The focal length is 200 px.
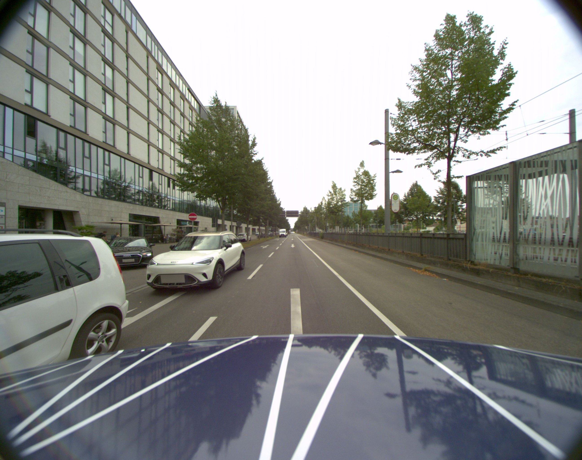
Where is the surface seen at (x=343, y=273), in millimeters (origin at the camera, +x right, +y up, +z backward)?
(2026, -1603, -8021)

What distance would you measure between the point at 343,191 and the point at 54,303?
89.6 feet

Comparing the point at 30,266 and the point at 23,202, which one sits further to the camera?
the point at 23,202

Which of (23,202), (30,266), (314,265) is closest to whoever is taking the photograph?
(30,266)

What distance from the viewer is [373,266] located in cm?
928

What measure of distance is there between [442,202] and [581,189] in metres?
41.0

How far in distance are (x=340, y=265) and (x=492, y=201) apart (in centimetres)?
581

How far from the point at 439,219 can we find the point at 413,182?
12.4 m

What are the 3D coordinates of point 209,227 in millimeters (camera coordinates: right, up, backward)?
(-18786, 1094, -46562)

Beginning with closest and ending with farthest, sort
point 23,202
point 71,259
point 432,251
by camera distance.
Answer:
point 71,259 < point 432,251 < point 23,202

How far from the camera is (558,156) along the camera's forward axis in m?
4.05

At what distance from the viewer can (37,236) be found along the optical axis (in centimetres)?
1651

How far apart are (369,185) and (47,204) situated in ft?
82.1

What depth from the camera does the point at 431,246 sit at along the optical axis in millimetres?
7787

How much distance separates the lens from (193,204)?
3945 centimetres

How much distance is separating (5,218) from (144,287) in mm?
16647

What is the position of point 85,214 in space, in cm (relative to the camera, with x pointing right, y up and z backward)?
(-1886, 160, -1866)

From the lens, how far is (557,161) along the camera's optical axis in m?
4.10

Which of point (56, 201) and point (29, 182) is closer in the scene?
point (29, 182)

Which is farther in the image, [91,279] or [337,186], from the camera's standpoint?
[337,186]

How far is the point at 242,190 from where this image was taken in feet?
55.7

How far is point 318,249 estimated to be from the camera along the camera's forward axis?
18465 millimetres

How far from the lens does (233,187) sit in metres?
15.7
